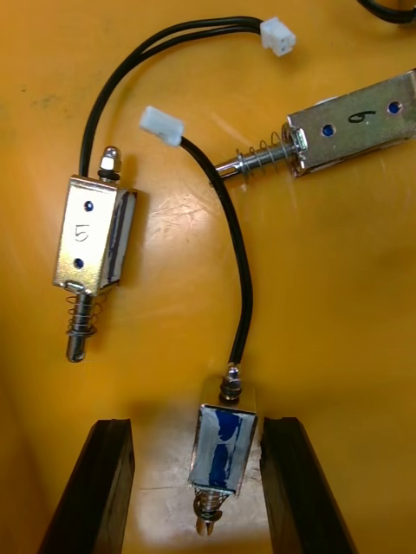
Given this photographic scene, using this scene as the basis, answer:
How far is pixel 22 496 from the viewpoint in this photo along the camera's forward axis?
0.375 ft

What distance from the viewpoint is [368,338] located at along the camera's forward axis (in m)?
0.099

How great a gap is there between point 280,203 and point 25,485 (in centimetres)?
12.6

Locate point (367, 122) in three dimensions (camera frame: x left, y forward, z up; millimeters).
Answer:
(-38, 77, 34)

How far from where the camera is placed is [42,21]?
0.097m

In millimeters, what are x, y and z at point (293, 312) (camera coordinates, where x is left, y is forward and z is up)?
(-28, 101, -13)

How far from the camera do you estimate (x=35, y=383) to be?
11.5 cm

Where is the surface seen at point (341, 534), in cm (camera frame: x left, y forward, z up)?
(-2.7, 6.5, -5.1)

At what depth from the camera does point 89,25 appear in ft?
0.314

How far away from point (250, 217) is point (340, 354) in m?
0.049

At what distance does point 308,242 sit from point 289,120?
0.112 feet

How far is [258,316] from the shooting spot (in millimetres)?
102

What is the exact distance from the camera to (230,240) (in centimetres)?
10.0

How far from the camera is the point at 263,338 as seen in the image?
0.338 feet

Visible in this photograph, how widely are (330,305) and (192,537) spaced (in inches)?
3.67

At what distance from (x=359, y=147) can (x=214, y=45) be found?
0.161 ft

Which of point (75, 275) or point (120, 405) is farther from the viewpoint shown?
point (120, 405)

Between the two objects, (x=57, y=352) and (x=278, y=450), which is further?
(x=57, y=352)

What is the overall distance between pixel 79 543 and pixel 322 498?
0.050 meters

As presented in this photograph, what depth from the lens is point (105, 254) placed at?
0.089 metres
